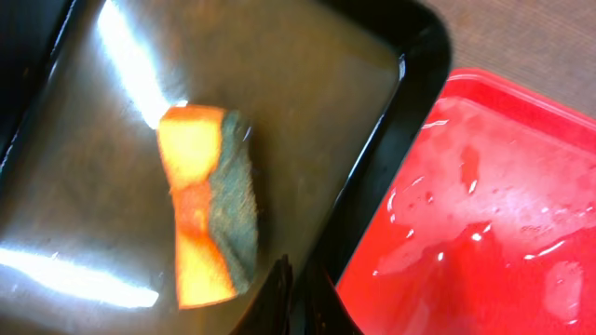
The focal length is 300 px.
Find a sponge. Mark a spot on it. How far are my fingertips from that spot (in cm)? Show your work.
Where the fingertips would meet: pixel (295, 275), depth ≈ 9.5 cm
Sponge: pixel (209, 215), depth ≈ 13.3 cm
Forward = object depth - fingertip depth = 13.3 - 9.5 = 3.8 cm
Right of the fingertips ≈ -3.8 cm
Down from the fingertips ≈ -1.3 cm
Total distance = √(forward² + right² + down²) = √(3.8² + (-3.8)² + (-1.3)²) = 5.5 cm
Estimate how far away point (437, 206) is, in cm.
20.0
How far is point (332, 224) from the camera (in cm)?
18.2
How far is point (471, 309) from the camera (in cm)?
21.7
